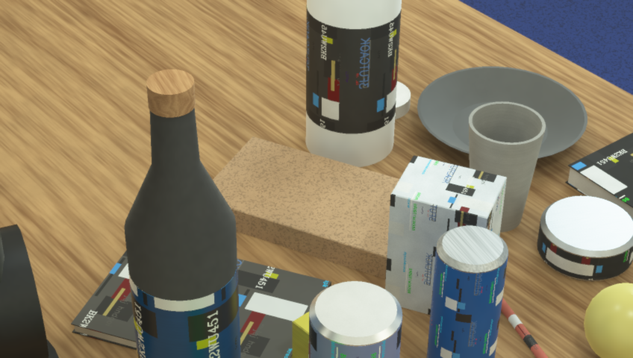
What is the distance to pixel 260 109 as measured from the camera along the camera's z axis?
131.7cm

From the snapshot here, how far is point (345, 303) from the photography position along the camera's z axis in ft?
2.950

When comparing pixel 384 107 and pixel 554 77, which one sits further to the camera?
pixel 554 77

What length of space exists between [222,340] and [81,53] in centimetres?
59.9

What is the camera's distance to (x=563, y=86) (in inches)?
51.69

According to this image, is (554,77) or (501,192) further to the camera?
(554,77)

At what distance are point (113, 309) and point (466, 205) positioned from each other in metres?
0.306

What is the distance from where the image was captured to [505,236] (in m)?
1.153

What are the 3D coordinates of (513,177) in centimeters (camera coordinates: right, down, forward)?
(17.3, -0.2, 111.3)

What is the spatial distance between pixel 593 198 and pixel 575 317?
0.419 feet

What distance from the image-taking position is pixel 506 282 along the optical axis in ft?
3.619

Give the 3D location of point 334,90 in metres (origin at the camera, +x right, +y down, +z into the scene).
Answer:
(0.017, -0.083, 1.187)

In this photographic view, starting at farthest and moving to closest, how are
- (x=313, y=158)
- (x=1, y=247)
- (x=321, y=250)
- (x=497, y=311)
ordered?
(x=313, y=158) → (x=321, y=250) → (x=497, y=311) → (x=1, y=247)

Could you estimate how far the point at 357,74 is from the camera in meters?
1.172

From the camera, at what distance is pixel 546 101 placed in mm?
1313

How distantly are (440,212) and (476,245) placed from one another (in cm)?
7.4

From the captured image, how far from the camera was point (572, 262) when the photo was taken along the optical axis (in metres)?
1.093
